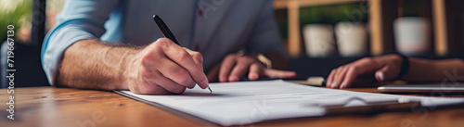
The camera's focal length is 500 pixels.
Of the two, the black pen at (167, 32) and point (238, 20), the one nearest the camera is the black pen at (167, 32).
Of point (31, 65) and point (418, 39), nearest the camera position is point (31, 65).
A straight line from the white ceramic pot at (412, 35) to the black pen at (167, 32) would be 1.23 metres long.
In camera coordinates, point (444, 20) has a depth of 1.61 metres.
Measured from the camera, the white ceramic pot at (412, 35) is 1.71 metres away.
The distance separating point (31, 65) and point (418, 39) is roughly 1.23 metres.
